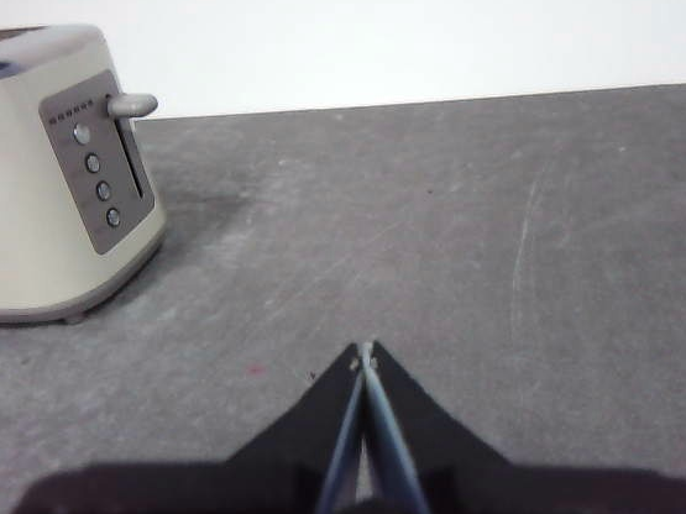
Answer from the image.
Query: If I'm looking through this camera, how far away is the spot at (15, 476), in mm?
Result: 294 millimetres
Query: What depth would a depth sensor at the camera report for the lever knob near (132, 105), in mm?
Result: 387 millimetres
Query: Can you see whether the spot at (58, 325) or the spot at (514, 54) is farther from the camera?
Result: the spot at (514, 54)
